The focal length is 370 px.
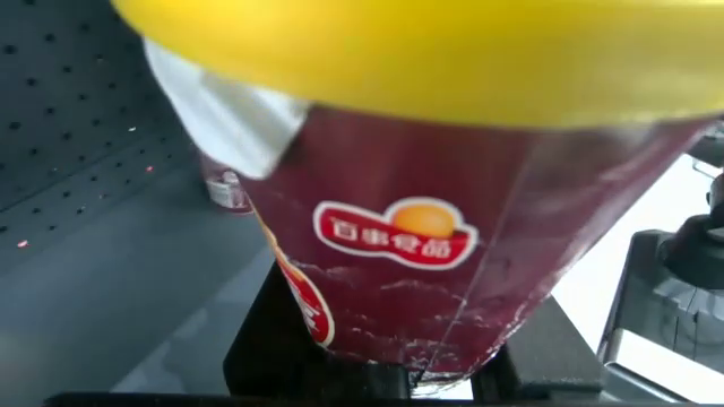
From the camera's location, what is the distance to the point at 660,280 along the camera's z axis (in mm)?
478

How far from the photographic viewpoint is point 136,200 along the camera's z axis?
39.1cm

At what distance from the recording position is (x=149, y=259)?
0.350 m

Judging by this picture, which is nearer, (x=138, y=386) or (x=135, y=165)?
(x=138, y=386)

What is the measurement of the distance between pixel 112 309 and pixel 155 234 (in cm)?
7.9

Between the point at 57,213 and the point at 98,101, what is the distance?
11.1 centimetres

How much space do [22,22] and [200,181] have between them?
0.196 m

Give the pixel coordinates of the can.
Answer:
(429, 260)

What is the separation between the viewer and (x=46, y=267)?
0.332m

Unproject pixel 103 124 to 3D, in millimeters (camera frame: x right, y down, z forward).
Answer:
(-234, -75, 339)

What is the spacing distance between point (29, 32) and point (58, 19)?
2.0cm

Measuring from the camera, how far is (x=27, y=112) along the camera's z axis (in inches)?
11.26

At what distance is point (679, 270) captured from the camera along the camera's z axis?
1.515 ft

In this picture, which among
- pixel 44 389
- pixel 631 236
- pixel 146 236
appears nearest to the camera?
pixel 44 389

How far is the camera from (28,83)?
0.917ft

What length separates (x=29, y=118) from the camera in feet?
0.947

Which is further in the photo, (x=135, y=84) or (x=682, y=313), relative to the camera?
(x=682, y=313)

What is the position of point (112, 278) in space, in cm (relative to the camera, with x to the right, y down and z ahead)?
(-22.3, 6.4, 33.4)
